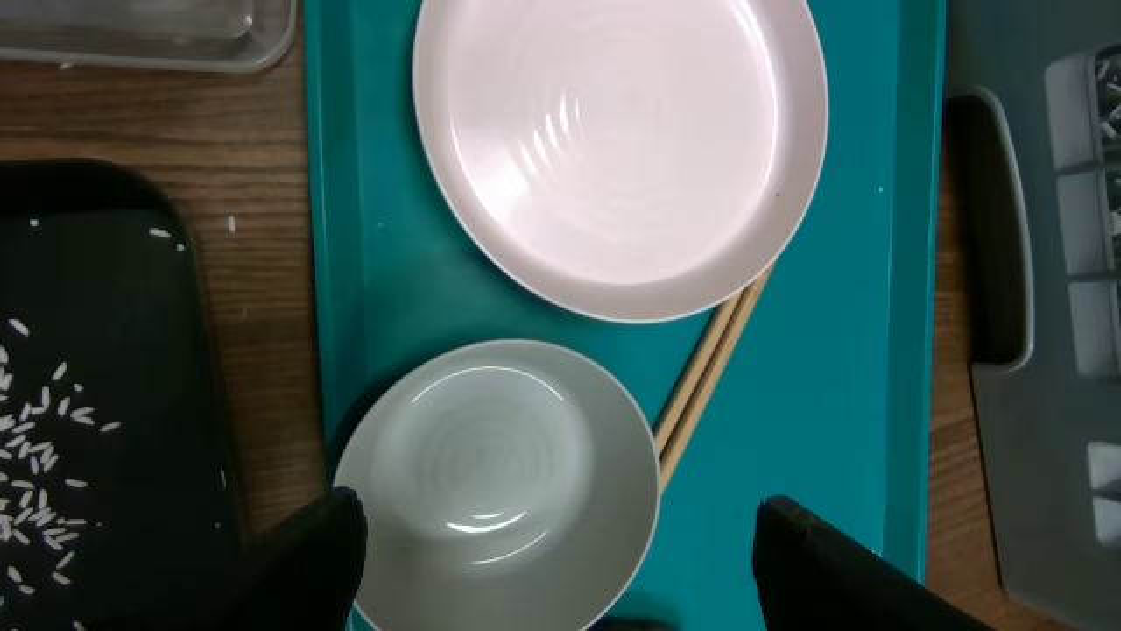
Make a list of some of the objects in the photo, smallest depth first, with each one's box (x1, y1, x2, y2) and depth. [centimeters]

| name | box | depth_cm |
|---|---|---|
| light gray bowl | [335, 340, 659, 631] | 24.5 |
| wooden chopstick | [655, 268, 772, 489] | 27.0 |
| teal tray | [305, 0, 944, 631] | 29.9 |

